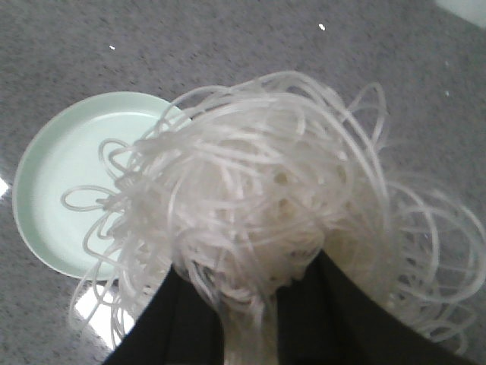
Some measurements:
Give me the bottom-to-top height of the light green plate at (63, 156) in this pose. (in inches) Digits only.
0.7
